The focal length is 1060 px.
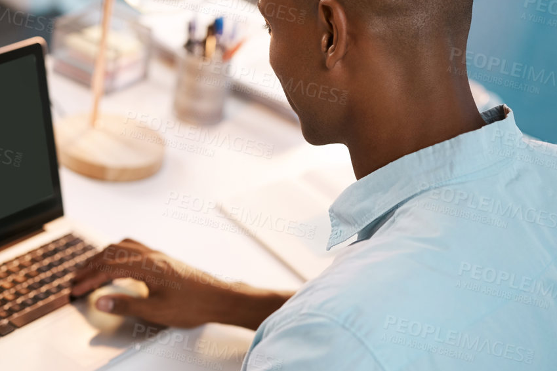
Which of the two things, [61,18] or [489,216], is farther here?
[61,18]

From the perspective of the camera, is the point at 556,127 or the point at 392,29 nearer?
the point at 392,29

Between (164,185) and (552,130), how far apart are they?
6.26 feet

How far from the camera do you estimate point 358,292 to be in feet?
3.66

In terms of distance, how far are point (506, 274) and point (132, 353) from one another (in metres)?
0.59

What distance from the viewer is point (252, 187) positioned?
1.99 metres

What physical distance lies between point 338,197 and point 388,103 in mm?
142

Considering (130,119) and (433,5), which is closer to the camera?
(433,5)

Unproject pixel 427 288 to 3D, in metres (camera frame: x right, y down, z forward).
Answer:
(0.16, 0.11, 1.15)

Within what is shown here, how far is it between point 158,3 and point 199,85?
0.22 metres

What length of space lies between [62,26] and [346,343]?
1.34m

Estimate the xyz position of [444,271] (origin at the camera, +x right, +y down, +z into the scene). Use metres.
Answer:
(0.18, 0.09, 1.16)

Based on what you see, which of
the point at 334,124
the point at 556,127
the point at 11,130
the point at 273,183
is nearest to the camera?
the point at 334,124

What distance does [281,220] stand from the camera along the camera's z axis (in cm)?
190

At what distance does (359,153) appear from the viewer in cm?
134

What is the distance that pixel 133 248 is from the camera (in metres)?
1.64

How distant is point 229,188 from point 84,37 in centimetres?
51

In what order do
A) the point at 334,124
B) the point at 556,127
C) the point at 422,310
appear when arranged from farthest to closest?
the point at 556,127 > the point at 334,124 > the point at 422,310

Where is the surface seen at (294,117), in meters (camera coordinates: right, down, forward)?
(0.03, -0.14, 2.23)

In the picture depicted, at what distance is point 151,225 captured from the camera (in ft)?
6.03

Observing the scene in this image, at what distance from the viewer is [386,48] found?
49.3 inches

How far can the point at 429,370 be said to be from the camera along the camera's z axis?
3.62ft

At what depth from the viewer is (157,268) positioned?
63.8 inches
